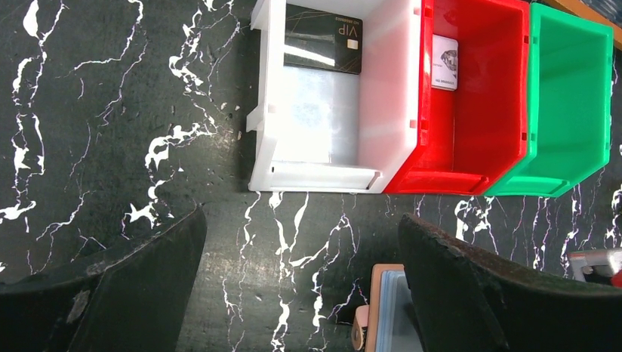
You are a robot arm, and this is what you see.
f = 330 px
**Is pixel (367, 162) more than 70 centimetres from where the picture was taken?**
No

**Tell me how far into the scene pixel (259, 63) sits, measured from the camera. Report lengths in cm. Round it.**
29 centimetres

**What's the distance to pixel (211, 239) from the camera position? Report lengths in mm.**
276 millimetres

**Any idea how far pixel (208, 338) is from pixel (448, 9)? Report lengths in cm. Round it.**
36 centimetres

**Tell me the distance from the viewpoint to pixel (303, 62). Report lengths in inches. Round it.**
12 inches

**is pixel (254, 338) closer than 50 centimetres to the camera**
Yes

